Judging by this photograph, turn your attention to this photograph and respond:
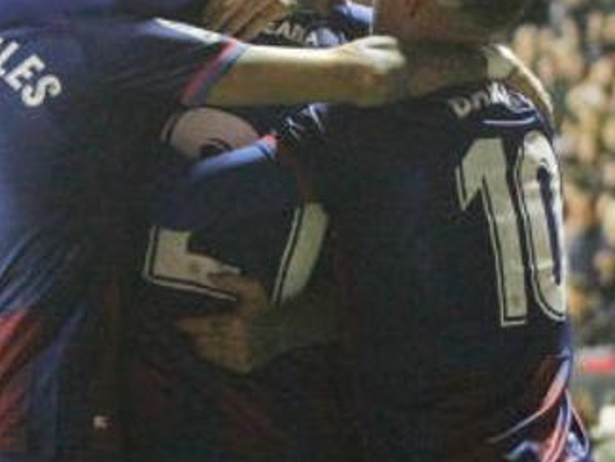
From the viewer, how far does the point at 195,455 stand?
17.3 feet

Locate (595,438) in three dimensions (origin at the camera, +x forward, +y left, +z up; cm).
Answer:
(1003, -114, -82)

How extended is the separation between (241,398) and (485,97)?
2.69 ft

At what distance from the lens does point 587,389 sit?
13.3 meters

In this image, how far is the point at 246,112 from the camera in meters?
5.40

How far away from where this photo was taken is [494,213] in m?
5.28

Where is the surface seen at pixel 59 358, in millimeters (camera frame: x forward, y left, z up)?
(5072, 504, -261)

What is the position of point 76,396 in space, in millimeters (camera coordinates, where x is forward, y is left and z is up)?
(5083, 470, -338)

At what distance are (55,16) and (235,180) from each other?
0.51m

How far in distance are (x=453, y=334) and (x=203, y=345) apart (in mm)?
529

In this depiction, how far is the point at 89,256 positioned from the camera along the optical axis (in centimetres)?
511

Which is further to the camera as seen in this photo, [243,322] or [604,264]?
[604,264]

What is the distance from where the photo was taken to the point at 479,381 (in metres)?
5.25

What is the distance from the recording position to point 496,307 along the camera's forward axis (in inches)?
207

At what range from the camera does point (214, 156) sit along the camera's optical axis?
528 cm

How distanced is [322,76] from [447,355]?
646 millimetres

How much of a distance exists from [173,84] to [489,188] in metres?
0.70

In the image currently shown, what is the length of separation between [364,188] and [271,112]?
296mm

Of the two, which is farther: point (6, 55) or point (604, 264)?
point (604, 264)

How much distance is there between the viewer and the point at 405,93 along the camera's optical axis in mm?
5200
